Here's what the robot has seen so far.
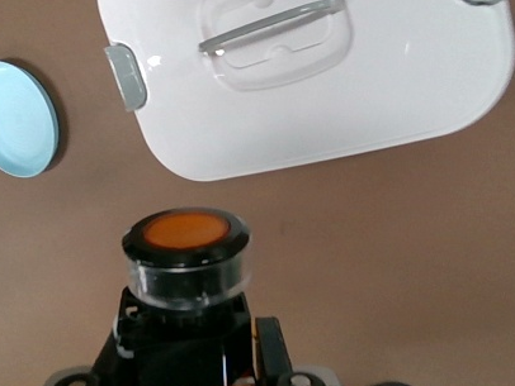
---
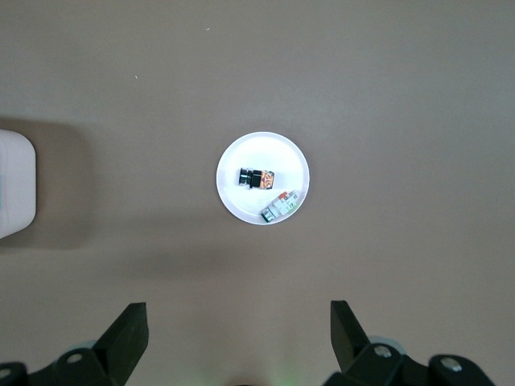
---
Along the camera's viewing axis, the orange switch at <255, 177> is 613 millimetres out.
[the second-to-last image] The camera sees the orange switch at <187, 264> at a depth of 120 millimetres.
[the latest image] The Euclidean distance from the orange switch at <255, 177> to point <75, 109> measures 379 millimetres.
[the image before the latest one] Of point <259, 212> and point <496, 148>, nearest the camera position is point <496, 148>.
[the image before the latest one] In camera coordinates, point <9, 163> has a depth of 777 millimetres.
